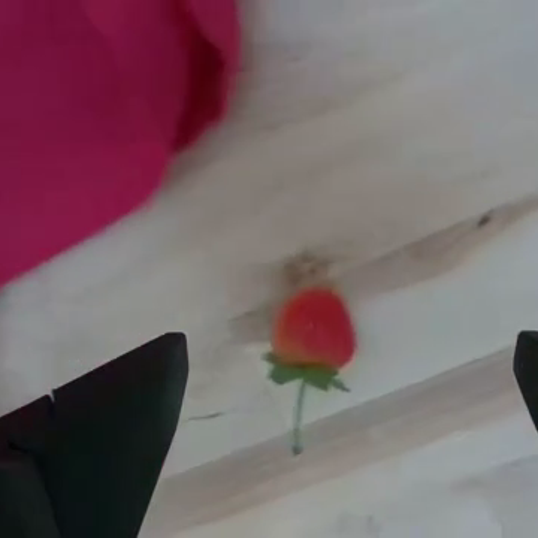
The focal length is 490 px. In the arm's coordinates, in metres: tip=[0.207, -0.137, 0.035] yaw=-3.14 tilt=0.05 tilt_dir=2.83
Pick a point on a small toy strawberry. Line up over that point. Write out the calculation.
Small toy strawberry: at (313, 338)
Going straight down, the gripper lands at: (337, 281)
Offset right in the image ≈ -0.009 m
Offset up in the image ≈ -0.012 m
Image right, in the arm's axes = (cos(yaw), sin(yaw)) = (cos(-3.14), sin(-3.14)) = (-1.000, -0.002)
Image up, in the arm's axes = (-sin(yaw), cos(yaw)) = (0.002, -1.000)
Move = offset right × image right + offset up × image up = -0.009 × (-1.000, -0.002) + (-0.012) × (0.002, -1.000) = (0.009, 0.012) m
New position = tip + move = (0.207, -0.137) + (0.009, 0.012) = (0.216, -0.125) m
Length of the move = √(0.009² + 0.012²) = 0.015 m
Lined up before the move (within 0.02 m)? 0.015 < 0.02, so yes
